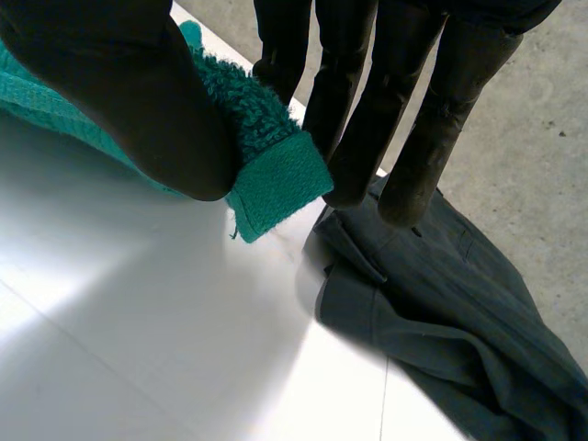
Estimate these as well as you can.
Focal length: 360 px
> Estimate the camera's range to the surface at (246, 16). [meters] Just the number.
0.597
> I'm trying to tell which is farther from the camera, the surface at (204, 299) or the surface at (82, 289).
surface at (204, 299)
> distance from camera to the surface at (447, 381) (meters)? Just the number.
0.235
> What is the direct line distance between the surface at (82, 289) and the surface at (246, 16) (meters)? Just the number.
0.572
> Need the closer of the surface at (569, 174) and the surface at (128, 285) to the camera.
surface at (128, 285)
> How far back from the lens is the surface at (198, 342) (meters)? Just the number.
0.173
